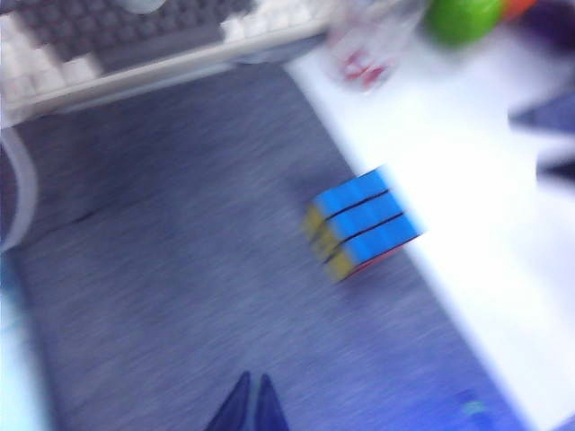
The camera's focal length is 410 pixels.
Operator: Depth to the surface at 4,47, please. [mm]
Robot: About 337 mm
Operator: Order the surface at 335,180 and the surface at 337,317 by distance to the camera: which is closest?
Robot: The surface at 337,317
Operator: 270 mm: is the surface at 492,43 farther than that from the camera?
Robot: Yes
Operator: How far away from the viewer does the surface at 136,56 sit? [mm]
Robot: About 359 mm
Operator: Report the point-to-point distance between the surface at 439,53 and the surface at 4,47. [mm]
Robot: About 426 mm
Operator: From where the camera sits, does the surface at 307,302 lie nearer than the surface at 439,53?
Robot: Yes
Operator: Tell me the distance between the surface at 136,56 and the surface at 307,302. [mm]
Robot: About 259 mm
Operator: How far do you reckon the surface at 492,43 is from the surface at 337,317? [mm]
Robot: About 387 mm
